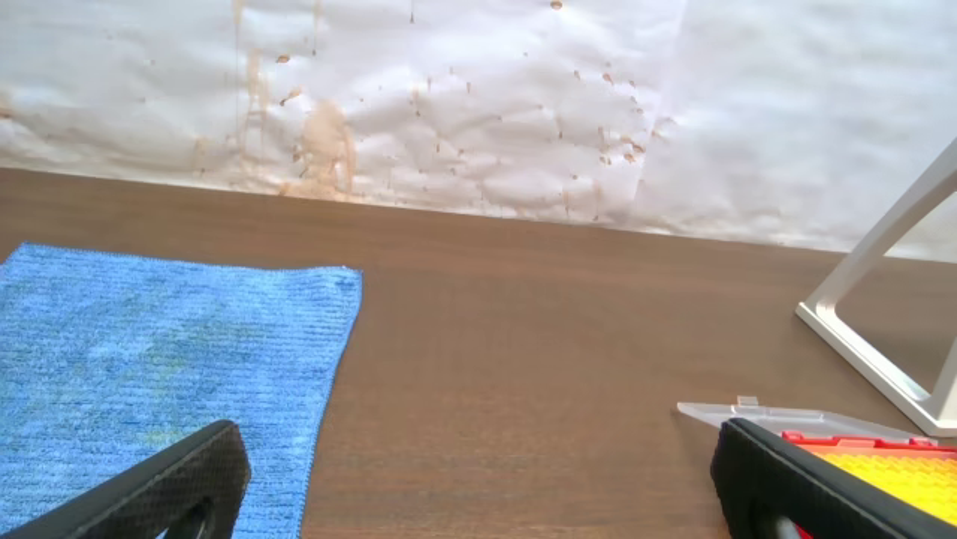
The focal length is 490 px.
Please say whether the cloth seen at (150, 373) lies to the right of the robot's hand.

nope

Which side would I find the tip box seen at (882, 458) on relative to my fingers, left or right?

right

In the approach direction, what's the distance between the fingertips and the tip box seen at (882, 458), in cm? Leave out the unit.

13

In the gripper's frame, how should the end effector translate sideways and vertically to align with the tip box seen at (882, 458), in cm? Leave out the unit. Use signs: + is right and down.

22, 14

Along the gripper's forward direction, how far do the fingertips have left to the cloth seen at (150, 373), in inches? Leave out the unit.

7

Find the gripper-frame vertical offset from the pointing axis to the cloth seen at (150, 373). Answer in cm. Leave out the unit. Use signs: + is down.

13

